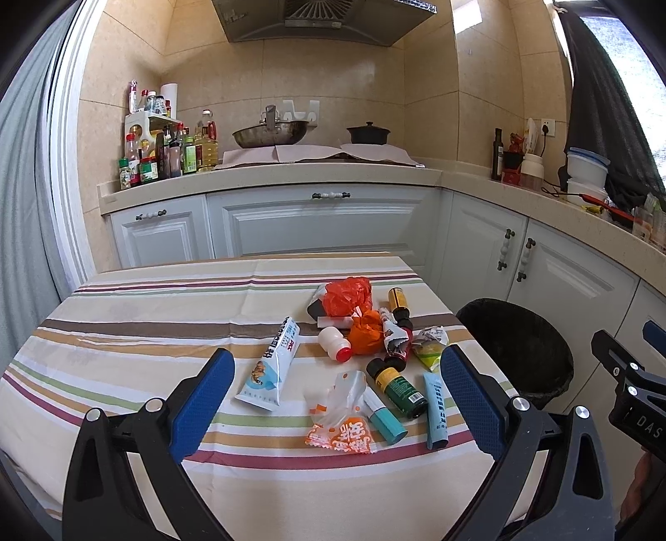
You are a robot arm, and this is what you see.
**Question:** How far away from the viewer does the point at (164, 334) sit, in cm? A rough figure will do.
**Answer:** 28cm

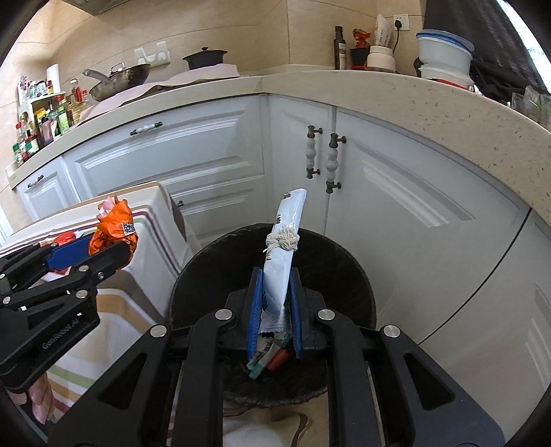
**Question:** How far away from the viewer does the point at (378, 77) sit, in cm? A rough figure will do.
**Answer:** 18cm

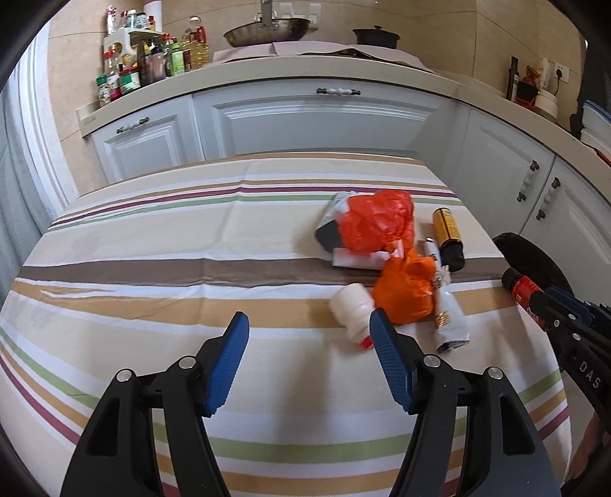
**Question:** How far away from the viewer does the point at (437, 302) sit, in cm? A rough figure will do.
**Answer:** 14cm

